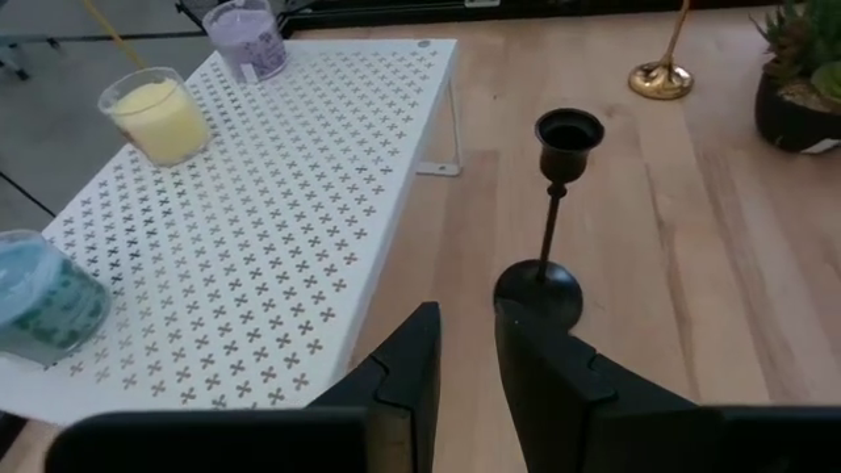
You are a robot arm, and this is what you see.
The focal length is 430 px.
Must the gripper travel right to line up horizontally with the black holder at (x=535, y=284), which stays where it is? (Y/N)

Y

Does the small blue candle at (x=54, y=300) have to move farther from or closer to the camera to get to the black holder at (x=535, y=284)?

farther

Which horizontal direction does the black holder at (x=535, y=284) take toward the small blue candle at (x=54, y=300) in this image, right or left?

left

